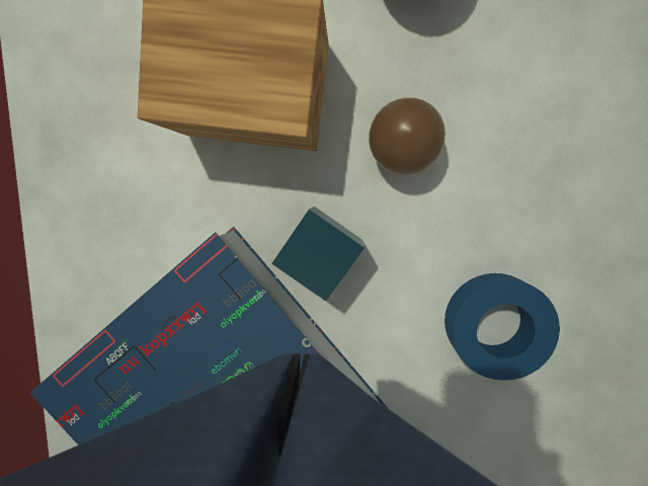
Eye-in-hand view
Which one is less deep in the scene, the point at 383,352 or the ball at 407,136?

ball at 407,136

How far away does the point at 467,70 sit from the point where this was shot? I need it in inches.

8.6

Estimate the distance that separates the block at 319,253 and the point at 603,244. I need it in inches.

6.6

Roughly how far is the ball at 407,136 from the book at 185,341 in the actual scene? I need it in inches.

6.3

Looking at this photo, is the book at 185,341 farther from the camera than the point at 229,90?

yes

